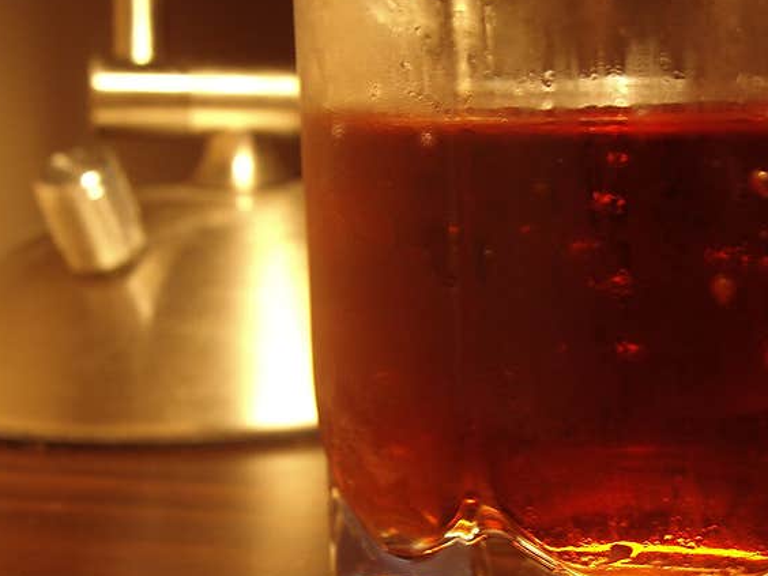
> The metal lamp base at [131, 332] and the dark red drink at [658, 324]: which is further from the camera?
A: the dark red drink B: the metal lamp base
B: the metal lamp base
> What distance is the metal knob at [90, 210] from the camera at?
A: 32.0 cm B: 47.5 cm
B: 47.5 cm
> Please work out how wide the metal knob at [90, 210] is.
1.9 cm
